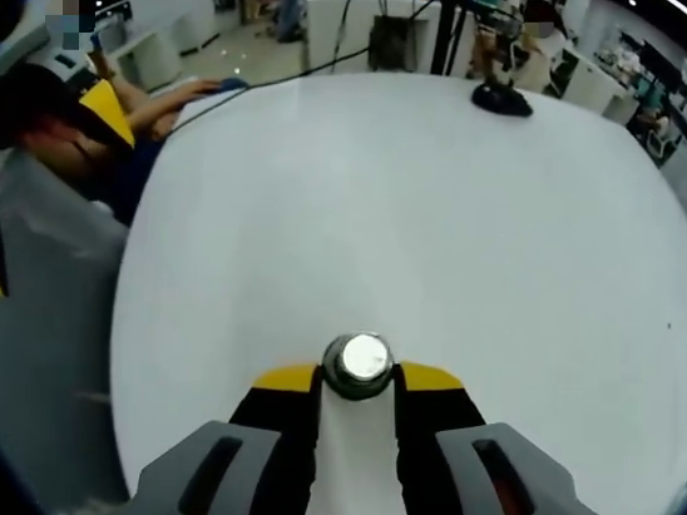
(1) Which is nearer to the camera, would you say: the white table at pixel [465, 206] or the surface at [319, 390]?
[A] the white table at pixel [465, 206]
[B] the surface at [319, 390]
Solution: B
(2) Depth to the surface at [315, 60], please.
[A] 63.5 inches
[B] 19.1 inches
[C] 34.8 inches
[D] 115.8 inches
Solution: A
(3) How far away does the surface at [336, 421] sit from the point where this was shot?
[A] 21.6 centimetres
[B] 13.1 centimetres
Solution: B
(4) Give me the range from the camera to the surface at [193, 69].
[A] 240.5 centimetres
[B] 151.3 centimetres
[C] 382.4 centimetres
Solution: A
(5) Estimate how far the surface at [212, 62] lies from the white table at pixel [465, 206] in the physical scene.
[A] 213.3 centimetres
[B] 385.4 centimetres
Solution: B
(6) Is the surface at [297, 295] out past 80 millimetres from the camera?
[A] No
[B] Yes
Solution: B
